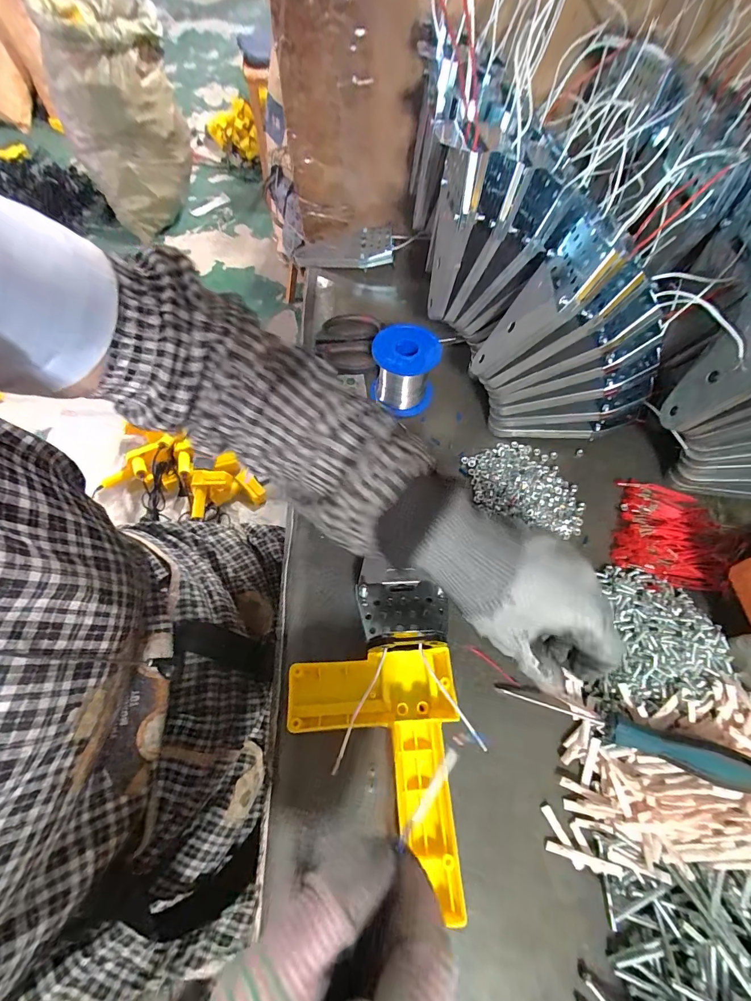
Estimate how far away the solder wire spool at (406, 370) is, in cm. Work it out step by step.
Endpoints: (406, 324), (406, 417)
Physical size ≈ 9.4 cm
Size in the image = 417 − 324 = 93 px
Focal length ≈ 390 px
Distance from the camera = focal length × physical size ÷ size in the image = 390 × 9.4 ÷ 93 = 39.4 cm
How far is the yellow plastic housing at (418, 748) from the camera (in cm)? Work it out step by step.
Endpoints: (439, 643), (448, 928)
Physical size ≈ 19.2 cm
Size in the image = √((448 − 439)² + (928 − 643)²) = 285 px
Distance from the camera = focal length × physical size ÷ size in the image = 390 × 19.2 ÷ 285 = 26.3 cm
